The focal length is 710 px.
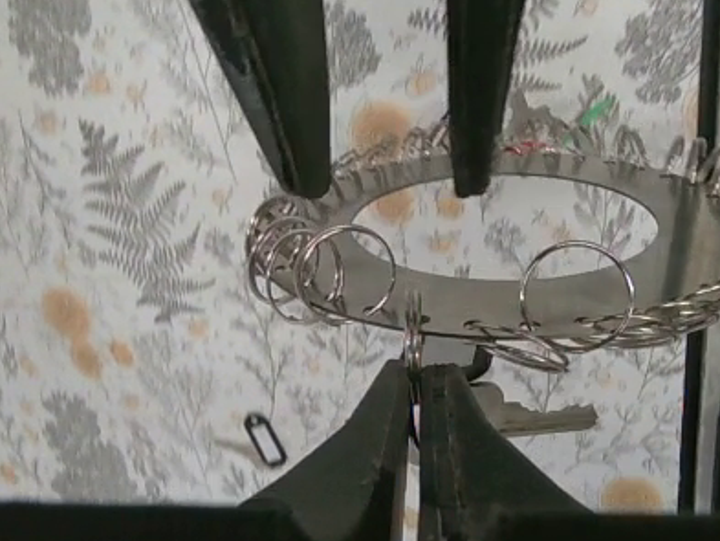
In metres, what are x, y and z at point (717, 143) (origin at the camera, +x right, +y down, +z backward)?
(0.191, -0.068, -0.364)

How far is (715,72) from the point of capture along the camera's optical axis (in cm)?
35.6

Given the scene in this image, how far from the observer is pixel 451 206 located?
434 mm

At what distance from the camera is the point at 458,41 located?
0.288ft

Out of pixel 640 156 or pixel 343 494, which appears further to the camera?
pixel 640 156

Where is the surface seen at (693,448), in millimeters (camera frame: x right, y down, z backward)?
(214, 114, -437)

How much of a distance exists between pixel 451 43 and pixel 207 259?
445mm

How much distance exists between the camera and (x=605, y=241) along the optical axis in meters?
0.41

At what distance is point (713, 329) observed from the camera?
1.309 ft

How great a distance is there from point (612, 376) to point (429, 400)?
0.36m

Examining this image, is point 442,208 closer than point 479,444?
No

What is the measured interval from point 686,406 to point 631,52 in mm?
219

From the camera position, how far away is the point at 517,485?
0.261 feet

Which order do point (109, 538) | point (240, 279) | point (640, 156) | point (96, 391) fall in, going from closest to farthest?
point (109, 538) < point (640, 156) < point (240, 279) < point (96, 391)

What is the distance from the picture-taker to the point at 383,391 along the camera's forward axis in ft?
0.39

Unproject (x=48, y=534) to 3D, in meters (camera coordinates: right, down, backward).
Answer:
(-0.014, 0.012, -0.034)

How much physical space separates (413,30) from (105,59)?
215mm

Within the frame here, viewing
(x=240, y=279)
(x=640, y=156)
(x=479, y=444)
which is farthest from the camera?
(x=240, y=279)

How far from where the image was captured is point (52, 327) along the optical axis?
0.60 m

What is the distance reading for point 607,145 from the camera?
15.13 inches

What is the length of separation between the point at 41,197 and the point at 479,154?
52.2cm

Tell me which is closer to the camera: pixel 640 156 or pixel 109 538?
pixel 109 538

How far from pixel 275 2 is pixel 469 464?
6.4 cm
